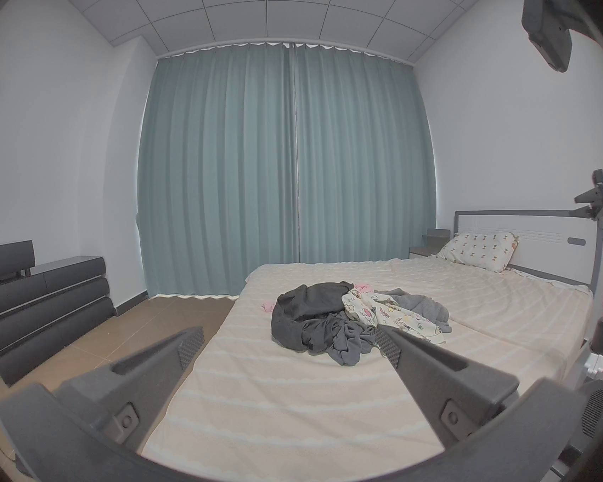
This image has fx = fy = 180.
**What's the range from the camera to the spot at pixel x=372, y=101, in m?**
~1.69 m.

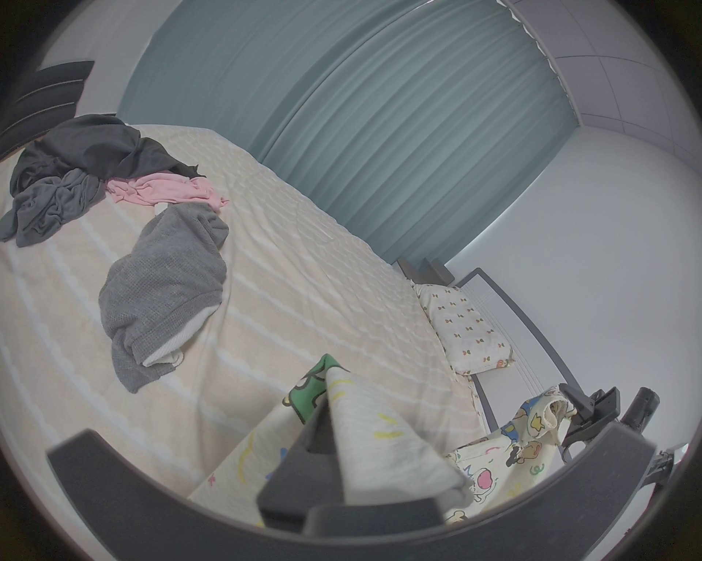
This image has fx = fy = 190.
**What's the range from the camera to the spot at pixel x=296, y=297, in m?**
~0.41 m.

